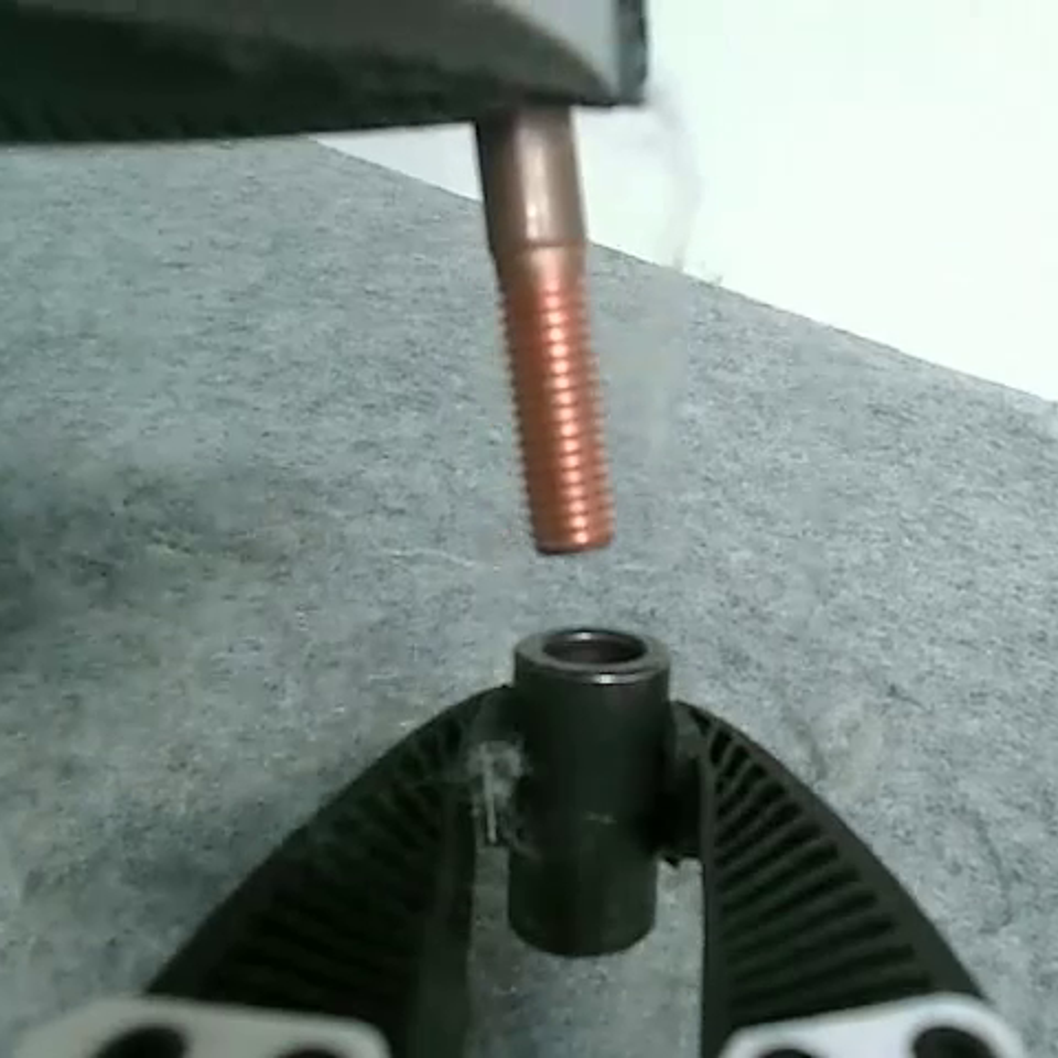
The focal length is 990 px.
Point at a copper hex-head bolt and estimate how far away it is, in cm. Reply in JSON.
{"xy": [525, 148], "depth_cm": 9.1}
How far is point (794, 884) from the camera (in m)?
0.091
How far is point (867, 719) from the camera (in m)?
0.239
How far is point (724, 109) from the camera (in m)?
0.413
